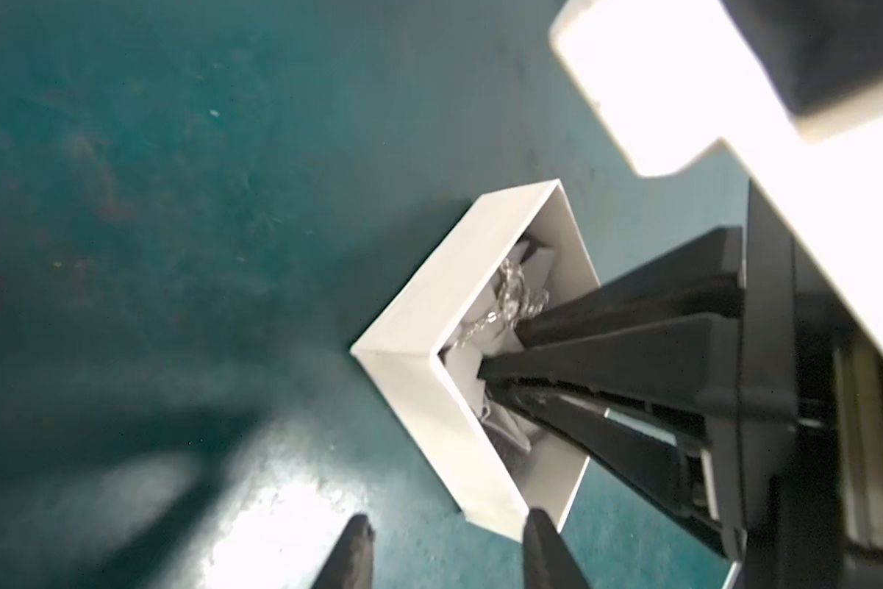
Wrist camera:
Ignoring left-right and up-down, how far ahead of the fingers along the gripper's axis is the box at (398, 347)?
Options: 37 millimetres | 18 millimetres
37 millimetres
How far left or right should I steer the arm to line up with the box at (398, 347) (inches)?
Left by 0.5 inches
